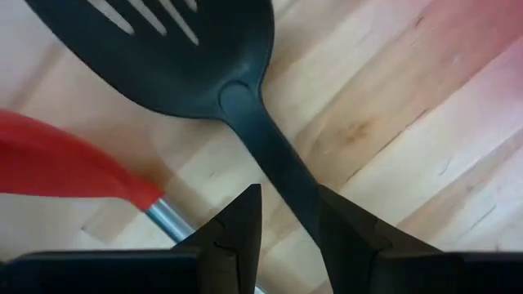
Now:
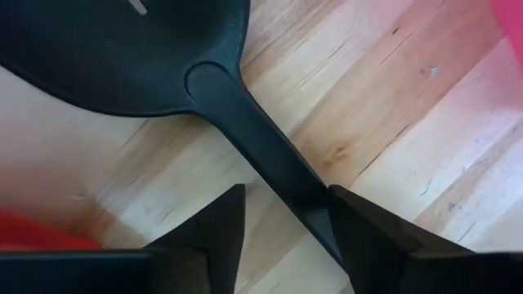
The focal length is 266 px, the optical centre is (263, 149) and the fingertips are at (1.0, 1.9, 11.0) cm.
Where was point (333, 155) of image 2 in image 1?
[355, 132]
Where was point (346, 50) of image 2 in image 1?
[371, 38]
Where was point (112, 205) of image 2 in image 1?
[172, 162]
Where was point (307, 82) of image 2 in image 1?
[335, 67]
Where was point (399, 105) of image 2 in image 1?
[420, 88]
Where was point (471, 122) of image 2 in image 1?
[496, 107]
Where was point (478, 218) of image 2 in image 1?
[499, 202]
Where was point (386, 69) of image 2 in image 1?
[408, 55]
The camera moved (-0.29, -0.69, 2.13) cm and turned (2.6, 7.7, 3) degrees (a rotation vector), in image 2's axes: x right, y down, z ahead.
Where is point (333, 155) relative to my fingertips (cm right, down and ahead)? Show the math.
In image 1: (355, 132)
Lens distortion: small
With the camera's turn undone = (355, 132) rotated by (-2.6, -7.7, -3) degrees = (316, 141)
Disparity in x = 316 - 333 = -17 px
Pixels from centre = 316 - 263 = 53 px
Depth = (focal length * move right - pixels from centre * move ahead) / disparity = (266 * (-0.29) - 53 * 2.13) / (-17) = (-77.14 - 112.89) / (-17) = -190.03 / (-17) = 11.2 cm
Right of the camera = (x - centre x) * depth / focal length = (333 - 263) * 11.2 / 266 = 2.9 cm
Down from the camera = (y - centre y) * depth / focal length = (155 - 149) * 11.2 / 266 = 0.3 cm
Offset = (right, down, depth) - fingertips = (2.9, 0.3, 11.2) - (1.0, 1.9, 11.0) = (1.9, -1.6, 0.2) cm
Between the fingers? maybe
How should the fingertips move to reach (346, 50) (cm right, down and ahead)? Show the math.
In image 1: (371, 38)
Lens distortion: small
With the camera's turn undone = (371, 38) rotated by (-2.6, -7.7, -3) degrees = (325, 52)
Disparity in x = 325 - 346 = -21 px
Pixels from centre = 325 - 263 = 62 px
Depth = (focal length * move right - pixels from centre * move ahead) / disparity = (266 * (-0.29) - 62 * 2.13) / (-21) = (-77.14 - 132.06) / (-21) = -209.2 / (-21) = 10.0 cm
Right of the camera = (x - centre x) * depth / focal length = (346 - 263) * 10.0 / 266 = 3.1 cm
Down from the camera = (y - centre y) * depth / focal length = (50 - 149) * 10.0 / 266 = -3.7 cm
Offset = (right, down, depth) - fingertips = (3.1, -3.7, 10.0) - (1.0, 1.9, 11.0) = (2.1, -5.6, -1.0) cm
Between the fingers? no
